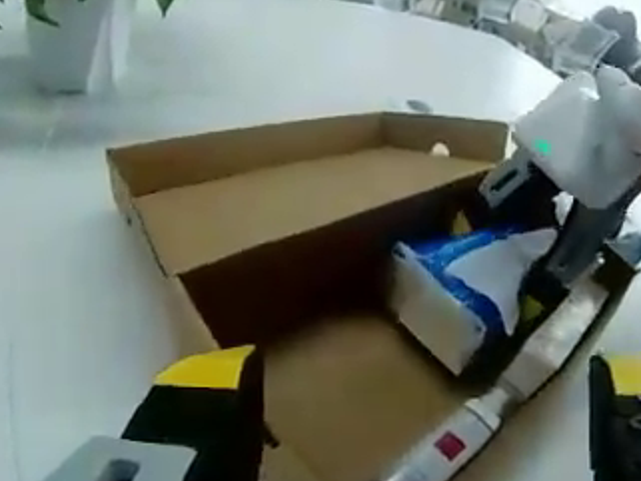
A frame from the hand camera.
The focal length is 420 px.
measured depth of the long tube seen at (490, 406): 9 inches
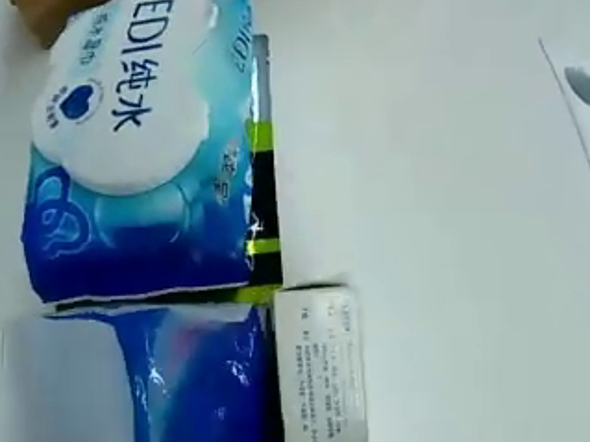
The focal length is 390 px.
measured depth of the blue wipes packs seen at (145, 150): 5 inches
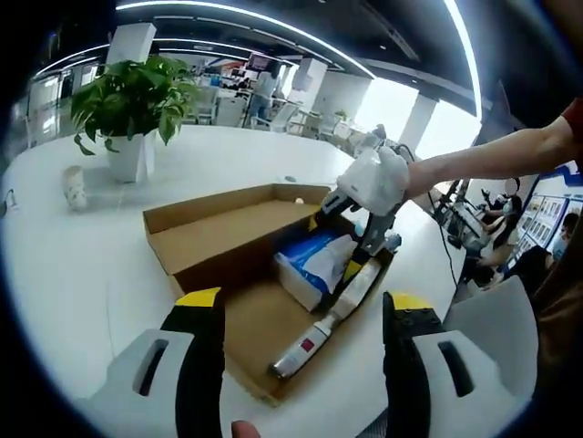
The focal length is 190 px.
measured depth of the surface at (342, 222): 14 inches
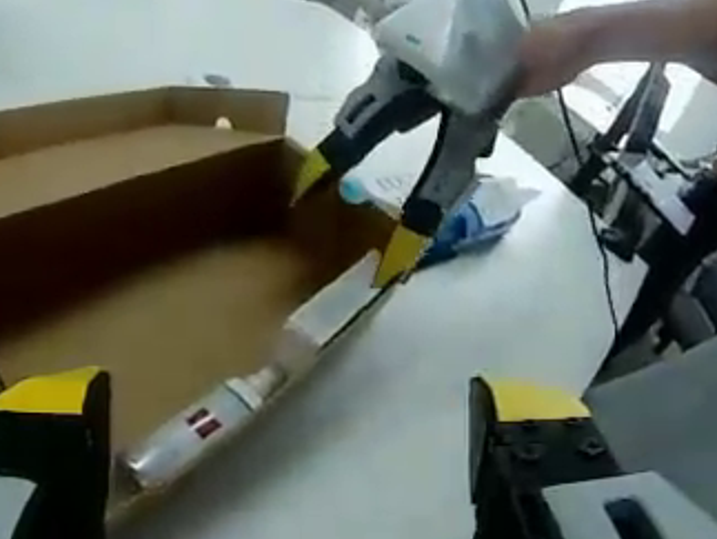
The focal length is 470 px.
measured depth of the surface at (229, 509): 10 inches
